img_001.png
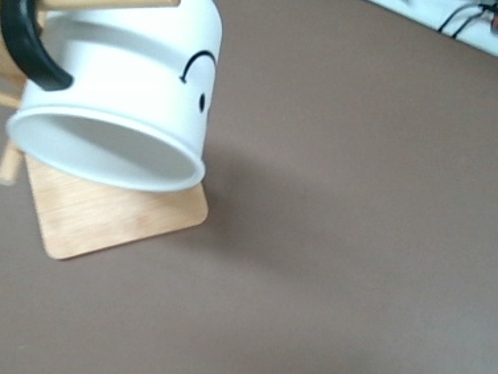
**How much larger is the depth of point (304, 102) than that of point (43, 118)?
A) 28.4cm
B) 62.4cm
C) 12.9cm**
A

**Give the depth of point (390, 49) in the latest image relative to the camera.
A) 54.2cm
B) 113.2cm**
A

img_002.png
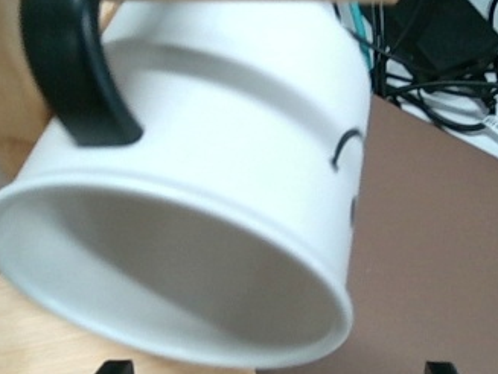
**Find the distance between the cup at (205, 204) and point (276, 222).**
1.6cm.

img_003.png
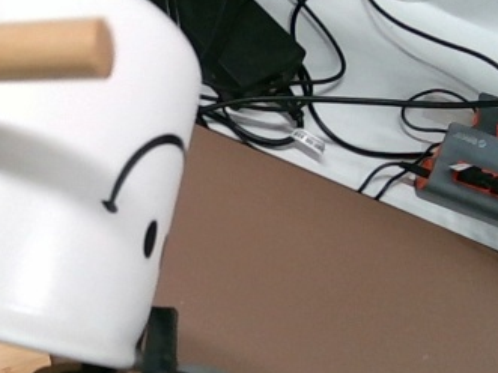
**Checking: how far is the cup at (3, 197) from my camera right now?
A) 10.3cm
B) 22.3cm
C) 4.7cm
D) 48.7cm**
A

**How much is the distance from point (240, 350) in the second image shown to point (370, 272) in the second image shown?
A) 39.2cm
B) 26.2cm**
B

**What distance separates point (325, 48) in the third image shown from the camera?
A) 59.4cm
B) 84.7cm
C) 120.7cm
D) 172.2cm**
A

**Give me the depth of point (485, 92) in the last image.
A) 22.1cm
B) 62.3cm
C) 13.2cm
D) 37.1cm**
B

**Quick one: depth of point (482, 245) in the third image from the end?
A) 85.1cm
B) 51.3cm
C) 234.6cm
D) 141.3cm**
B

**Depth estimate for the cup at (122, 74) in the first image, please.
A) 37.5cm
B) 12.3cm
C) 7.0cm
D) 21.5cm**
D

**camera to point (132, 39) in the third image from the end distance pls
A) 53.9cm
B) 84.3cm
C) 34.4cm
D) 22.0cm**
D

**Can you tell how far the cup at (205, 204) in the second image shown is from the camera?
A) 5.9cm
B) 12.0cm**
B

